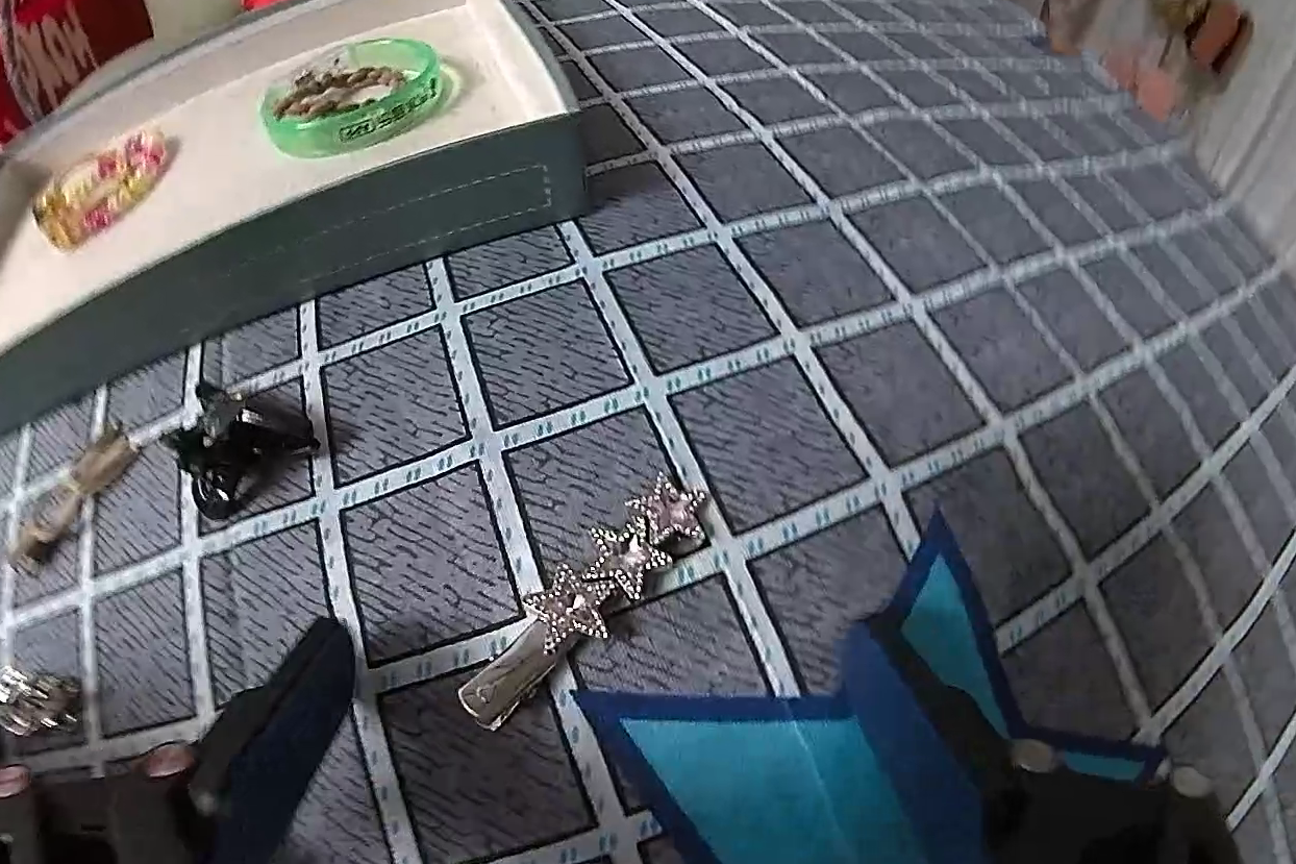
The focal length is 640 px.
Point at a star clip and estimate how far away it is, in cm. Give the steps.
Location: (669, 512)
Endpoints: (653, 486), (701, 542)
Apparent size = sqrt((701 - 653)**2 + (542 - 486)**2) = 74 px
True size ~ 1.5 cm
Depth = focal length * true size / apparent size = 640 * 1.5 / 74 = 13.0 cm
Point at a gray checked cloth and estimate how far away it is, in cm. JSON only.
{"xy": [883, 267], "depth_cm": 16.6}
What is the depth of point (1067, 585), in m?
0.12
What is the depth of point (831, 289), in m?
0.16
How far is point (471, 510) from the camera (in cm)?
13.4
